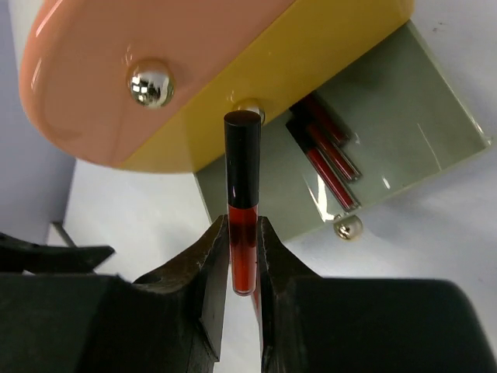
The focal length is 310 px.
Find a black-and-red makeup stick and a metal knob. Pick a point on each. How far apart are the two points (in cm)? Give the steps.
Black-and-red makeup stick: pixel (242, 123), depth ≈ 10.8 cm
Metal knob: pixel (151, 83), depth ≈ 14.1 cm
Difference across the image ≈ 5.1 cm
Depth difference = 14.1 − 10.8 = 3.3 cm
Distance = √(difference across the image² + depth difference²) = √(5.1² + 3.3²) = 6.1 cm
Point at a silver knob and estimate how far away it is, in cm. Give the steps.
Pixel: (349, 229)
Edges: (337, 234), (361, 223)
Size in the image = √((361 − 337)² + (234 − 223)²) = 26 px
Real size ≈ 2.1 cm
Depth = focal length × real size ÷ size in the image = 310 × 2.1 ÷ 26 = 25.0 cm
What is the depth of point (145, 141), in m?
0.207
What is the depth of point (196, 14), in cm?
12.4
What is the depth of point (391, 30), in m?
0.183
